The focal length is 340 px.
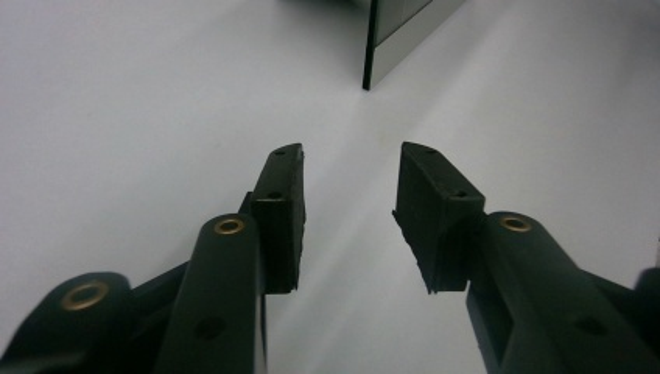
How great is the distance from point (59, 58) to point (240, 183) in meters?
0.119

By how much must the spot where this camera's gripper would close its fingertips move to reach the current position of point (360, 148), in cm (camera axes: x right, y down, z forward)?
(1.2, -1.7, 8.0)

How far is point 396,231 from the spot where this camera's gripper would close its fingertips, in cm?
7.4

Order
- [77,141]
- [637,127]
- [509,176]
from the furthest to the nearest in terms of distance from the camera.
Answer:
[637,127]
[509,176]
[77,141]

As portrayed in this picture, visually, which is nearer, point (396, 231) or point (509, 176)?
point (396, 231)

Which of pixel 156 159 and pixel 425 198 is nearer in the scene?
pixel 425 198

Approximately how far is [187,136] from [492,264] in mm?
152

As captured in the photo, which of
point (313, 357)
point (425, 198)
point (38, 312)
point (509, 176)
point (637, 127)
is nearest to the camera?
point (38, 312)

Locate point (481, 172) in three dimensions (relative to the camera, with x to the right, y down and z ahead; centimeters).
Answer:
(8.9, -0.9, 19.8)

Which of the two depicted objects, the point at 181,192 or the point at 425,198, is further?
the point at 181,192

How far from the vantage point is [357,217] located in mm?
169

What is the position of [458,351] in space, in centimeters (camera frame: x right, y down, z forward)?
(5.7, 7.3, 15.0)

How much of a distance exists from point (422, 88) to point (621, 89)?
0.578 feet

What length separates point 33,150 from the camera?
0.152m

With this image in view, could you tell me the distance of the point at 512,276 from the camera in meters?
0.061

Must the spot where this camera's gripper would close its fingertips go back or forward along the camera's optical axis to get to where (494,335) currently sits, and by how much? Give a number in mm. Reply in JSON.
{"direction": "back", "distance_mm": 40}

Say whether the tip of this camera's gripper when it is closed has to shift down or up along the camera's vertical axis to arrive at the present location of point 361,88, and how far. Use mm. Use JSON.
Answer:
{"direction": "up", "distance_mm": 56}

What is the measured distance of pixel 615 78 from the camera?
269 millimetres

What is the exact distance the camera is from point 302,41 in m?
0.216

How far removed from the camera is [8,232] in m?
0.135

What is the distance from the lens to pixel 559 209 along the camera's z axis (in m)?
0.198

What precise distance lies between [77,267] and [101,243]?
1.2 cm

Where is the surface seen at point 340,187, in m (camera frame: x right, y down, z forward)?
(0.005, 0.000, 0.175)

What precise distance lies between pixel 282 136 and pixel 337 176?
0.120ft

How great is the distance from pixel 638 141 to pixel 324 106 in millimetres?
229

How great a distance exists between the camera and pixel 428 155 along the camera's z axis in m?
0.099

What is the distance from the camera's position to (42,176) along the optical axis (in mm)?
148
